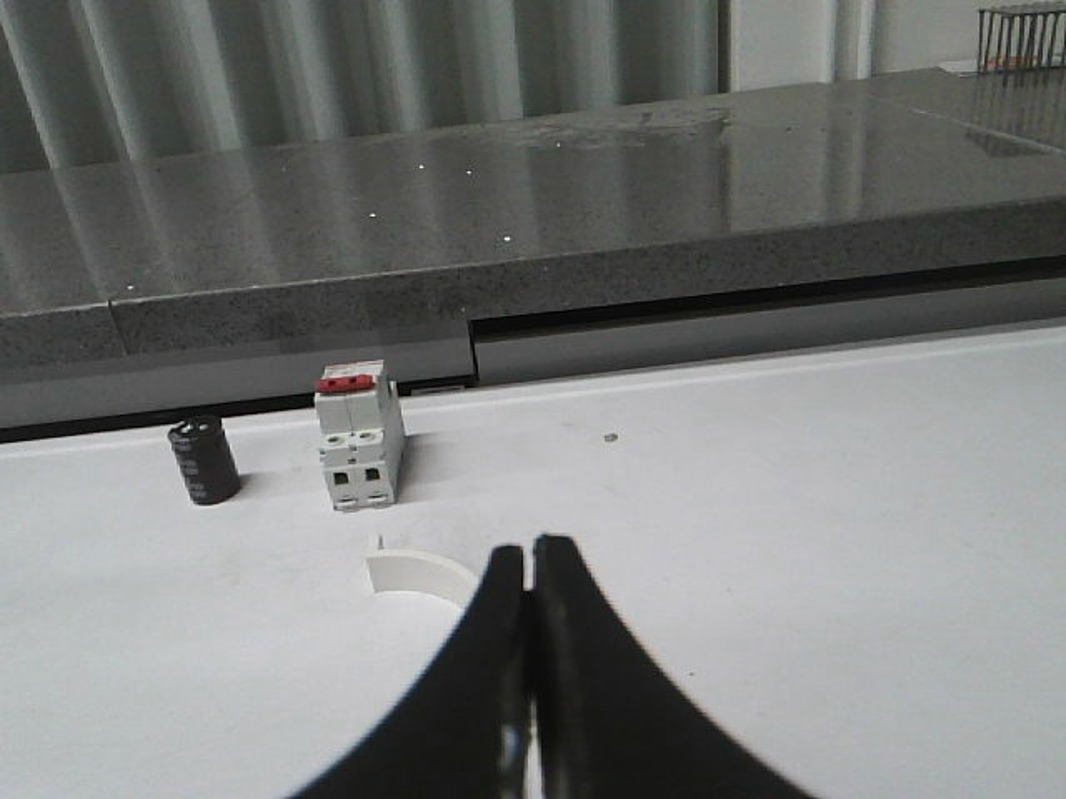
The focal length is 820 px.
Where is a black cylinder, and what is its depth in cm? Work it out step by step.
Position in the image: (197, 440)
Endpoints: (190, 418), (218, 501)
Apparent span = sqrt((218 - 190)**2 + (501 - 418)**2) = 88 px
Physical span ~ 5.2 cm
Depth = focal length * physical span / apparent span = 820 * 5.2 / 88 = 48.5 cm
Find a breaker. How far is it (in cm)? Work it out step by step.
Position in the image: (357, 403)
Endpoints: (354, 364), (367, 506)
Apparent span = sqrt((367 - 354)**2 + (506 - 364)**2) = 143 px
Physical span ~ 8.2 cm
Depth = focal length * physical span / apparent span = 820 * 8.2 / 143 = 47.0 cm
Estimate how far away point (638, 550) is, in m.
0.410
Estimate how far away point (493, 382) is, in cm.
60.2
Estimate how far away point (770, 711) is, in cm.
31.6
